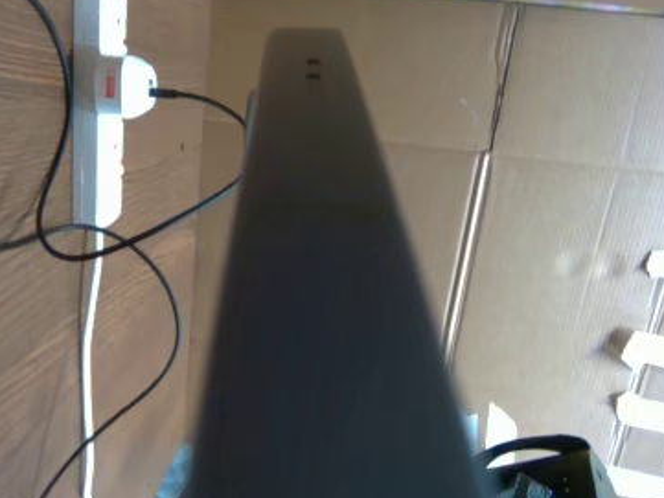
The distance from the camera to the surface at x=425, y=92 minus the distance to the surface at x=63, y=298 comes out to 425 mm.
The distance between the lens and the surface at x=641, y=342 is 1030 mm.
The surface at x=637, y=56 is at a depth of 909 mm.
Checking the surface at x=523, y=179 against the surface at x=102, y=92, the one with less depth is the surface at x=102, y=92.
The surface at x=644, y=94 sits 923 mm from the camera.
